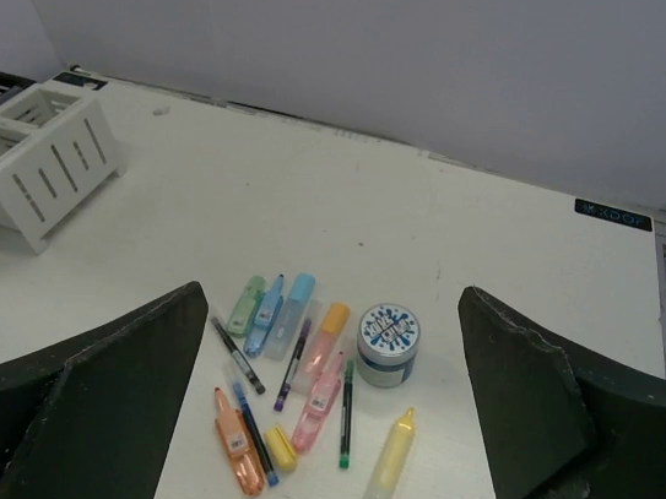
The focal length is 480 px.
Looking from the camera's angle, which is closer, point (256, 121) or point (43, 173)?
point (43, 173)

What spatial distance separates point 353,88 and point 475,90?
198mm

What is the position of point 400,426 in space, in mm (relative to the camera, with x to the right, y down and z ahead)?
(68, 178, 482)

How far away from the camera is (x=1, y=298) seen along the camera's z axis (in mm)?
601

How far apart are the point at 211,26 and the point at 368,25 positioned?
28.2cm

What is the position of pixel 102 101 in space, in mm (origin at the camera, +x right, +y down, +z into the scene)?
(-424, -274, 892)

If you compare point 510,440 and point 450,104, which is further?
point 450,104

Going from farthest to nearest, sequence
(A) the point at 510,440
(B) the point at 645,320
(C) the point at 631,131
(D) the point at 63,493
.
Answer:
(C) the point at 631,131 → (B) the point at 645,320 → (A) the point at 510,440 → (D) the point at 63,493

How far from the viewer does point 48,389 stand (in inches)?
3.02

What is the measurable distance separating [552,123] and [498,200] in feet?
0.456

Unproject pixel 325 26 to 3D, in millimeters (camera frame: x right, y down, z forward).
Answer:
(-11, -342, 731)

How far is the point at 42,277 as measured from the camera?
62.2 centimetres

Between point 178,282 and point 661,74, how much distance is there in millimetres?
675

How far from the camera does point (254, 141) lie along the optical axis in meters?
0.810

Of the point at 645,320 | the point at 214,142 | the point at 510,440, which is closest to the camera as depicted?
the point at 510,440

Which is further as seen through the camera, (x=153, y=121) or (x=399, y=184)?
(x=153, y=121)

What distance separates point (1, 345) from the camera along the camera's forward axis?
1.832 feet

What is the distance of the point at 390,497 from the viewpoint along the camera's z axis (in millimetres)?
442

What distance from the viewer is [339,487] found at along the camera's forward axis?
1.490 ft

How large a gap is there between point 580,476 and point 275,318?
0.514 meters

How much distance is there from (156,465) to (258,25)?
78.1cm

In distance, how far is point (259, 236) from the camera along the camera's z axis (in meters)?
0.667

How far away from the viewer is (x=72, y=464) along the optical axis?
0.273 ft
